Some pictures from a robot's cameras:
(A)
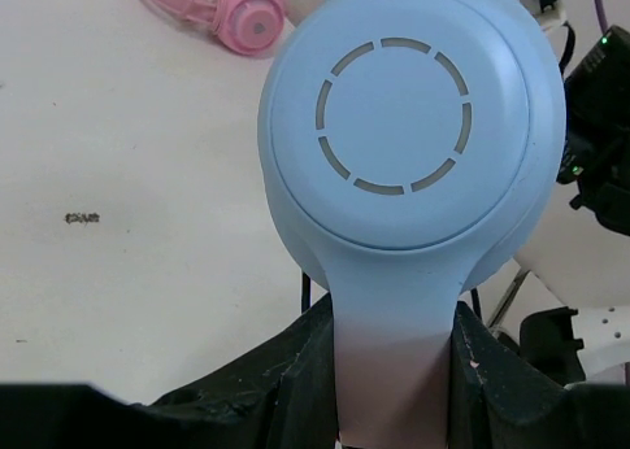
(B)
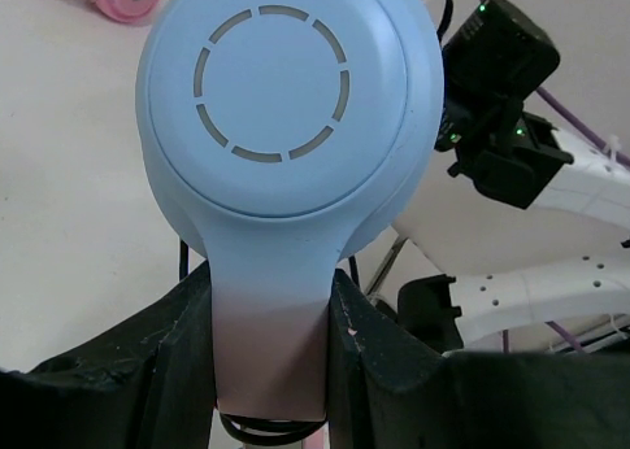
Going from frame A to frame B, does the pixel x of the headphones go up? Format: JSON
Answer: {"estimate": "no"}
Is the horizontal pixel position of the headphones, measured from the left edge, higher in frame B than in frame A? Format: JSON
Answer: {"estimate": "no"}
